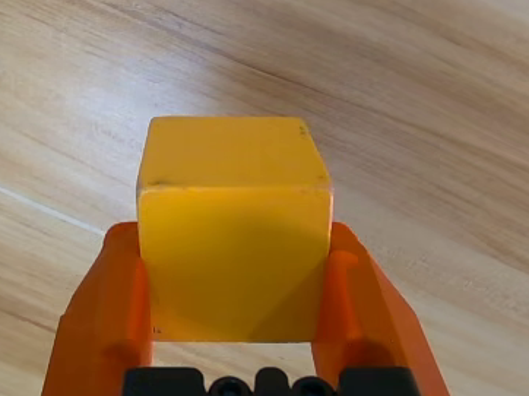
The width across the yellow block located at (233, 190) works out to 4.0 cm.
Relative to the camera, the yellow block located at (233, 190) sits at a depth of 11.8 cm.
